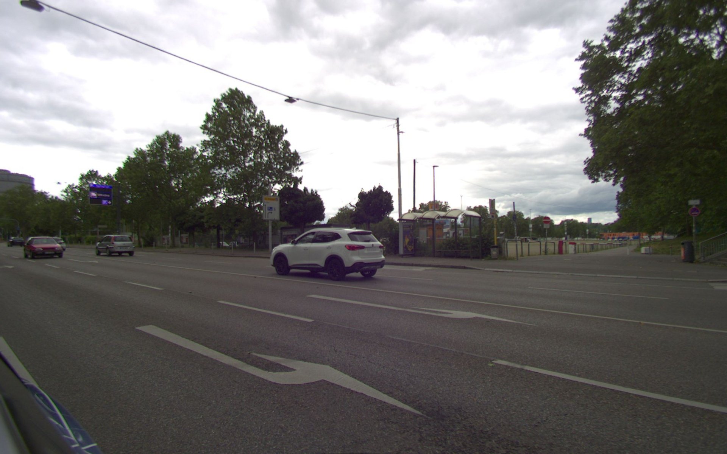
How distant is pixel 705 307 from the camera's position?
7.30 metres

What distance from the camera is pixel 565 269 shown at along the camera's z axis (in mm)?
15635

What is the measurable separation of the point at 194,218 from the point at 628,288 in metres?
37.5

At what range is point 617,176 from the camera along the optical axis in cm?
2350

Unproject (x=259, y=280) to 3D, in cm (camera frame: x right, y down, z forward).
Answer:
(-308, 167, 1180)

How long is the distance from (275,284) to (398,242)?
3.82 m

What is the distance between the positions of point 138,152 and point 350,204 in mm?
32570

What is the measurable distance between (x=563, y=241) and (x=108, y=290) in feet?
109

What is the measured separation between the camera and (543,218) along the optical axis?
1185 inches

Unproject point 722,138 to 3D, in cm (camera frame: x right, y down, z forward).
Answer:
(1887, -438, 1954)

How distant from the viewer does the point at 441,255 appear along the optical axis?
2348 cm

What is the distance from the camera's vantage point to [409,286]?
10494 millimetres

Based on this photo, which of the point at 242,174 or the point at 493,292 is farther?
the point at 242,174

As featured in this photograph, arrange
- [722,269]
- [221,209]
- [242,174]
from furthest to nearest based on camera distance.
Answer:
[221,209] > [242,174] > [722,269]

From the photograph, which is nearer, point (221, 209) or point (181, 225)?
point (221, 209)

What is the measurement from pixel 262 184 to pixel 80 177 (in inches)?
1864

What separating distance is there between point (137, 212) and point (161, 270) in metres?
36.3

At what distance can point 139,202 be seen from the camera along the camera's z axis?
47.6m

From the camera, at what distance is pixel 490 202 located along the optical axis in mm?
20571

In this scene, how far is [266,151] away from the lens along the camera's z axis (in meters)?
33.2

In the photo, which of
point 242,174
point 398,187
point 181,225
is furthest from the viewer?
point 181,225

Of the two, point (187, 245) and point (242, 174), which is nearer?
point (242, 174)

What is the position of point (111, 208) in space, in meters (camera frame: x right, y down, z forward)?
(-30.14, -2.04, 46.15)
